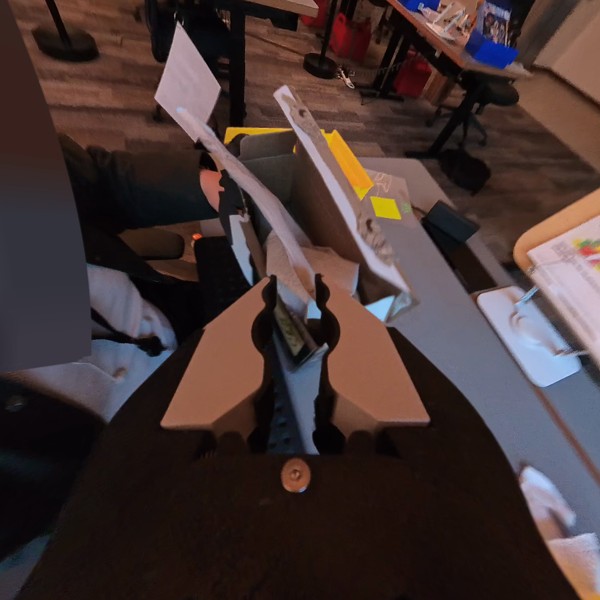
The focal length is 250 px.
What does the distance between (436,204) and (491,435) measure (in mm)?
764

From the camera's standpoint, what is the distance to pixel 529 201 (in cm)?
244.8

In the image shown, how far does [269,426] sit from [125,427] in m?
0.339

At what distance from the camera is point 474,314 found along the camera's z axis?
0.591 metres

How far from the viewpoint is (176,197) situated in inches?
14.72

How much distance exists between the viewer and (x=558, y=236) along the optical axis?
472 mm

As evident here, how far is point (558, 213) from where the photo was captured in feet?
1.565

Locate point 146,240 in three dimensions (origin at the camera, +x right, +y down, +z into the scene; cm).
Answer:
(-35.7, -13.8, 58.5)

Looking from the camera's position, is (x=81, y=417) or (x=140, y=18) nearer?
(x=81, y=417)

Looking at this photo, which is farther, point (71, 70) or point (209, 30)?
point (71, 70)

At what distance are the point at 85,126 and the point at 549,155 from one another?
4.880 m

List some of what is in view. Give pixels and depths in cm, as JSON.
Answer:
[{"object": "grey table", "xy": [454, 324], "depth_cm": 56.2}, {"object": "small black box", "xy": [449, 224], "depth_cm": 69.4}, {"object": "yellow bin", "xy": [347, 159], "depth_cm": 63.1}]

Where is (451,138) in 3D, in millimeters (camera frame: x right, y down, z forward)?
(1647, -1756, 2743)

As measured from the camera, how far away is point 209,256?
1.598 feet

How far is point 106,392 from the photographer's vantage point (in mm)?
308

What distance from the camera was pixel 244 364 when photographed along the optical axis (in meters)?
0.080

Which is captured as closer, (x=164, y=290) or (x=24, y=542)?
(x=24, y=542)

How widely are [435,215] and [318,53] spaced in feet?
11.844
